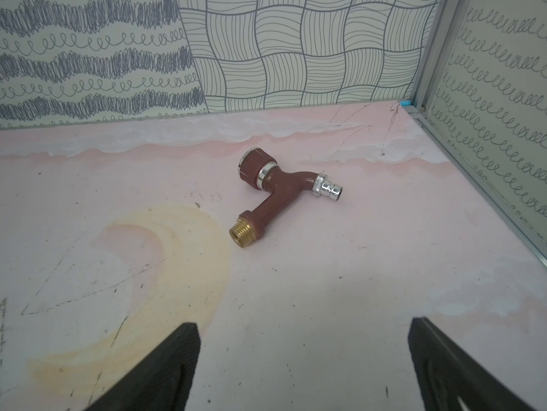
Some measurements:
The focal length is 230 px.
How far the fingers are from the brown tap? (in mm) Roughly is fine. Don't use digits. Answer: one hundred forty-six millimetres
